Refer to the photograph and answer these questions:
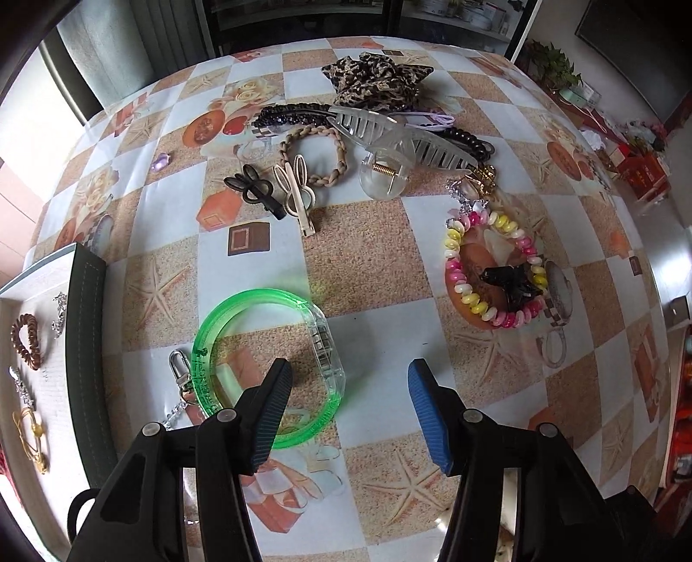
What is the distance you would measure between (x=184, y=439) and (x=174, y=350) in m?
0.077

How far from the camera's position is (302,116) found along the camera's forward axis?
167 millimetres

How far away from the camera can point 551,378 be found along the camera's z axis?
129 mm

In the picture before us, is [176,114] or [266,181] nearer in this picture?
[266,181]

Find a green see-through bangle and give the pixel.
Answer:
[203,346]

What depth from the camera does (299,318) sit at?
5.23 inches

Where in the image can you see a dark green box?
(87, 346)

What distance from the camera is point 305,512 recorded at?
10.4 centimetres

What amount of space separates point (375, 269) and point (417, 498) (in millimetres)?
129

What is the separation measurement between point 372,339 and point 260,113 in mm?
203

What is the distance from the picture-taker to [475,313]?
13.4cm

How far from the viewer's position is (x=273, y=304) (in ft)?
0.441

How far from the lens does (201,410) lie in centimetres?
11.5

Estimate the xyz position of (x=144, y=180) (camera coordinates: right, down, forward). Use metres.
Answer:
(-0.170, -0.095, 0.157)

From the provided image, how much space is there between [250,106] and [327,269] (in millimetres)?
179

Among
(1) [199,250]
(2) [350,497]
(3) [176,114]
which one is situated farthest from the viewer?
(3) [176,114]

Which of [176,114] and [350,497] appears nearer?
[350,497]

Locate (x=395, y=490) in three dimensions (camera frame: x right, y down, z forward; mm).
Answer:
(24, 101, 109)

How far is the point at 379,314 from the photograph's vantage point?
0.136 metres
